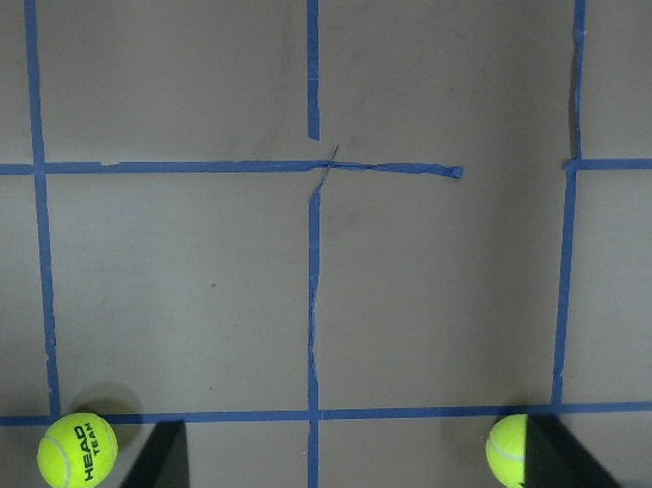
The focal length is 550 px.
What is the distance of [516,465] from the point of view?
0.50 metres

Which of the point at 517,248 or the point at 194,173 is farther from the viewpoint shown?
the point at 517,248

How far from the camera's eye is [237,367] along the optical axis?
0.52m

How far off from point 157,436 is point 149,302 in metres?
0.39

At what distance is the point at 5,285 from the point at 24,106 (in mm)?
162

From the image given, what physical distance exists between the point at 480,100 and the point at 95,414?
461 millimetres

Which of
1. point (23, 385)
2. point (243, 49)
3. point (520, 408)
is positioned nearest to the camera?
point (243, 49)

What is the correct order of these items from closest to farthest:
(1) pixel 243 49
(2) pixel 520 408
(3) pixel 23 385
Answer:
(1) pixel 243 49 < (3) pixel 23 385 < (2) pixel 520 408

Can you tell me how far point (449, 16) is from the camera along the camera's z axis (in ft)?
1.59

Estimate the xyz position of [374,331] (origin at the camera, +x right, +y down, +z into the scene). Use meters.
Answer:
(0.046, 0.083, 0.528)

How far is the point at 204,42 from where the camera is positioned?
473mm

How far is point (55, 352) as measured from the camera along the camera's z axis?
510 millimetres

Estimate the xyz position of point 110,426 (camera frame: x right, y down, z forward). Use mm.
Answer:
(-198, 168, 506)

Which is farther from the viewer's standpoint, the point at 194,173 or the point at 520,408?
the point at 520,408

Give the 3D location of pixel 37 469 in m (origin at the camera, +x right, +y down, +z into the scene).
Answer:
(-0.277, 0.217, 0.527)

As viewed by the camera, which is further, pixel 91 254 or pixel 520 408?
pixel 520 408

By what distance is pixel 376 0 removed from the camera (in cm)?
47.7

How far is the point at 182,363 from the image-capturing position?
1.706 ft

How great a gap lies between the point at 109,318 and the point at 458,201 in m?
0.34

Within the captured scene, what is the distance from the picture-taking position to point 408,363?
53.5cm

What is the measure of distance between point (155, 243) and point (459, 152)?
288 millimetres

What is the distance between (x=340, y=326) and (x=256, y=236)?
0.381ft

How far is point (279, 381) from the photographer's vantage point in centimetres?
52.9
